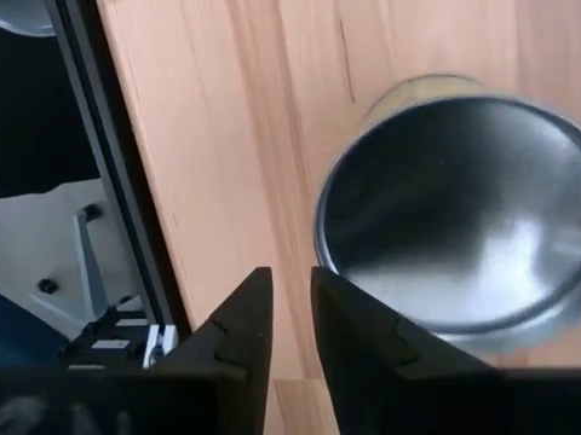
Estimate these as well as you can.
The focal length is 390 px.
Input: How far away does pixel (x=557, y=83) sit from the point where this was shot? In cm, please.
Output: It's about 16.6cm away.
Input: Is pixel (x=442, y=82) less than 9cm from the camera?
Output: no
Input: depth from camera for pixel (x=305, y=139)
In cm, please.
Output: Approximately 19.5cm.
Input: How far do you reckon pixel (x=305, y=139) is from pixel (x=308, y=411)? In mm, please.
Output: 172mm or so.
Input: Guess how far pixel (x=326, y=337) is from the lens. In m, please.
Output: Close to 0.091m.
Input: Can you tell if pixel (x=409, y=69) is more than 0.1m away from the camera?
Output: yes
